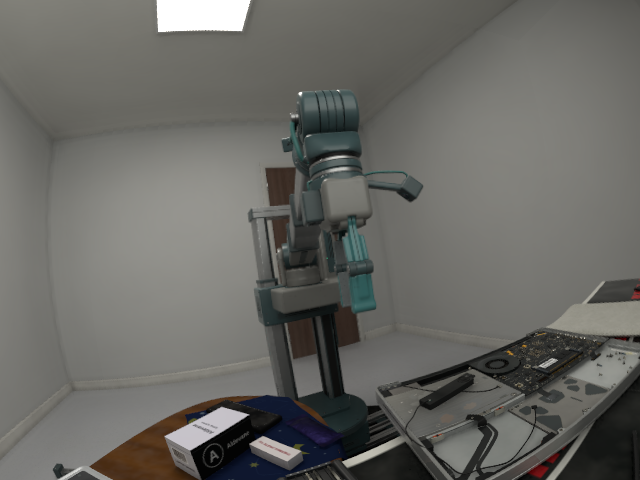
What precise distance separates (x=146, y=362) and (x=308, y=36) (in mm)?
3076

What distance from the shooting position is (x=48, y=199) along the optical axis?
6.673 ft

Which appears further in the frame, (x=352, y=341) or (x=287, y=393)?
(x=352, y=341)

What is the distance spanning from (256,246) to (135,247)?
177.4 centimetres

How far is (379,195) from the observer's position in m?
3.38

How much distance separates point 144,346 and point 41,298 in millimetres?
1104

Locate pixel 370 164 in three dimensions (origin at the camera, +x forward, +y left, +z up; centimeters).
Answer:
(346.0, -61.2, 91.5)

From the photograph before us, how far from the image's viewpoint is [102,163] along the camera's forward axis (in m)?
2.31

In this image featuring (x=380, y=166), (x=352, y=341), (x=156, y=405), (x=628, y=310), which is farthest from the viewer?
(x=380, y=166)

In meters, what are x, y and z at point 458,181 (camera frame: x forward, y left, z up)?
(2.271, -1.170, 0.494)

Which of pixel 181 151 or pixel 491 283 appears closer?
pixel 491 283

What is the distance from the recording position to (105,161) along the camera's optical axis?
232.0cm

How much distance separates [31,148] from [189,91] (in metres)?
1.62

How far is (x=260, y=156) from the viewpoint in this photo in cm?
295.3

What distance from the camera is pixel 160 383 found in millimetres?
2269

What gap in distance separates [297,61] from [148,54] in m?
1.17

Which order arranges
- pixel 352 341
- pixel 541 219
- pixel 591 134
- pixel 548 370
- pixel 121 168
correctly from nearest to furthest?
pixel 548 370, pixel 591 134, pixel 541 219, pixel 121 168, pixel 352 341

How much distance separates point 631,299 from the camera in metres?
0.37

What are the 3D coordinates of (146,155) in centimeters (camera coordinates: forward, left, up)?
(249.6, 172.2, 83.9)

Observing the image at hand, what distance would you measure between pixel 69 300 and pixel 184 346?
1.24 meters

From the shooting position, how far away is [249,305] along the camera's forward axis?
272.3 centimetres

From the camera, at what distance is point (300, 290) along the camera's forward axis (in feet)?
3.68

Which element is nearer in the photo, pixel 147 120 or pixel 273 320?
pixel 273 320
